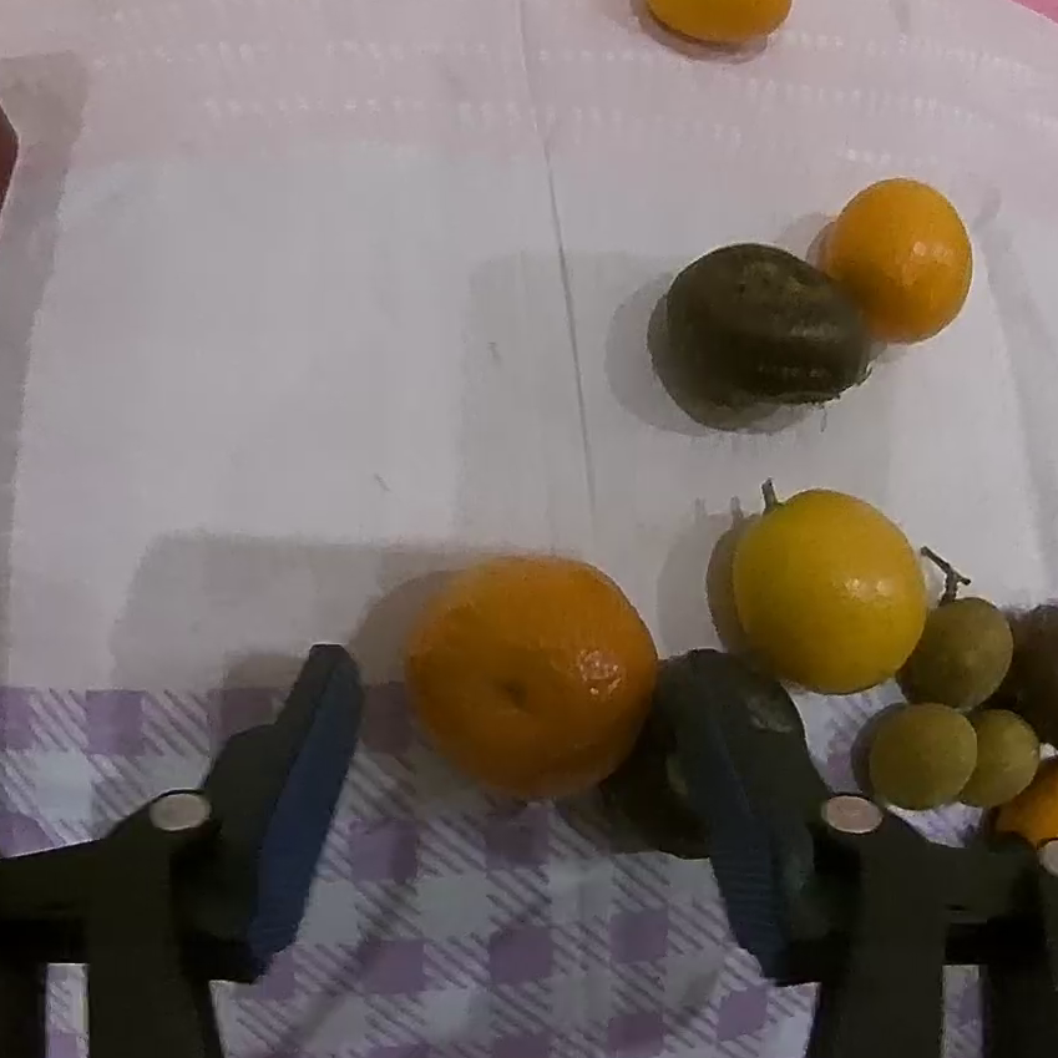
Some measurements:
The breadth of the orange at <525, 658> is about 1.6 inches.
